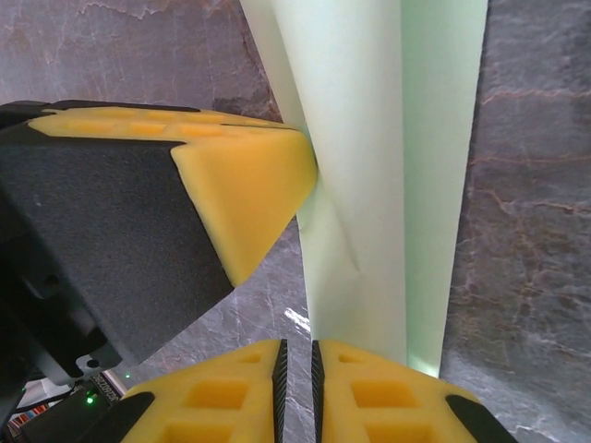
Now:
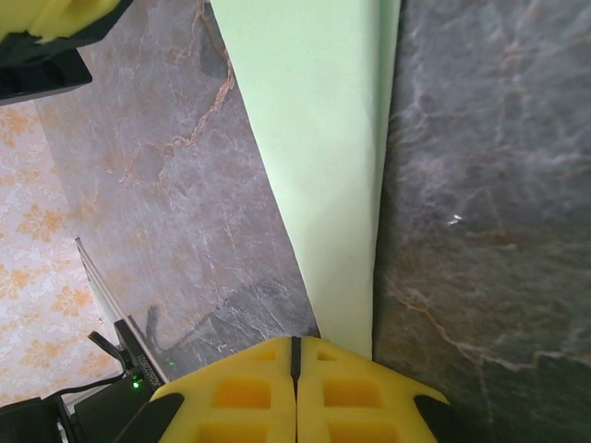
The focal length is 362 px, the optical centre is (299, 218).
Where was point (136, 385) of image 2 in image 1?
[90, 400]
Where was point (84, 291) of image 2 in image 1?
hidden
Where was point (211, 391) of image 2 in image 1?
on the gripper
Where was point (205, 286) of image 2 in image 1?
[222, 332]
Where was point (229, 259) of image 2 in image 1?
[263, 321]
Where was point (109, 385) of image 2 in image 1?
[60, 401]
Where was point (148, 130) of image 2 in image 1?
hidden
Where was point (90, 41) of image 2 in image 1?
moved
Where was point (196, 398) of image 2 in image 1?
on the gripper
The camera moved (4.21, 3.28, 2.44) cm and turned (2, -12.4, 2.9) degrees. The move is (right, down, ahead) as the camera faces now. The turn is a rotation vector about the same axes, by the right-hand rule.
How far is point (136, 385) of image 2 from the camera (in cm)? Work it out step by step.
In image 1: (90, 400)
Lens distortion: small
Corrected for the turn = (90, 400) rotated by (-2, 12.4, -2.9) degrees = (190, 407)
Parallax in x = 190 − 136 = 54 px
Pixels from centre = 190 − 299 = -109 px
Depth = (focal length × move right − pixels from centre × move ahead) ÷ parallax = (362 × 4.21 − (-109) × 2.44) ÷ 54 = (1524.02 − (-265.96)) ÷ 54 = 1789.98 ÷ 54 = 33.1 cm
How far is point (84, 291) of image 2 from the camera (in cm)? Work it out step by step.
In image 1: hidden, so can't triangulate
Estimated depth ≈ 58.5 cm
